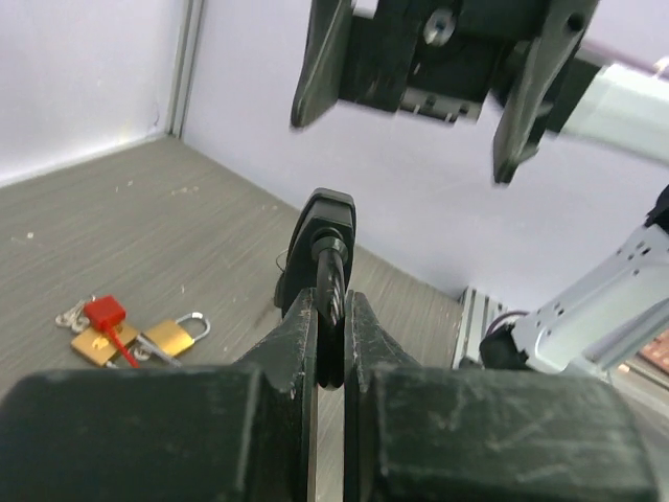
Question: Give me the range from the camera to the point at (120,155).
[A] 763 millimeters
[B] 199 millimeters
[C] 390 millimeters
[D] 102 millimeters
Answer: A

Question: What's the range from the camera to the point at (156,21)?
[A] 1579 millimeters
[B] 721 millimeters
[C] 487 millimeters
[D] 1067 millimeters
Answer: B

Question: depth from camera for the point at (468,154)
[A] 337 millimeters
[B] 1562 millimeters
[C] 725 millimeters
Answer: C

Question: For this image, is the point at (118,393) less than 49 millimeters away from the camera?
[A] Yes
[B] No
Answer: A

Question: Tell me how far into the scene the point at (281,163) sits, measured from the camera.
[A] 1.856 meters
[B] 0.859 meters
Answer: B

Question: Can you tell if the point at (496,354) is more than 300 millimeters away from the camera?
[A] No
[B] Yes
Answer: B

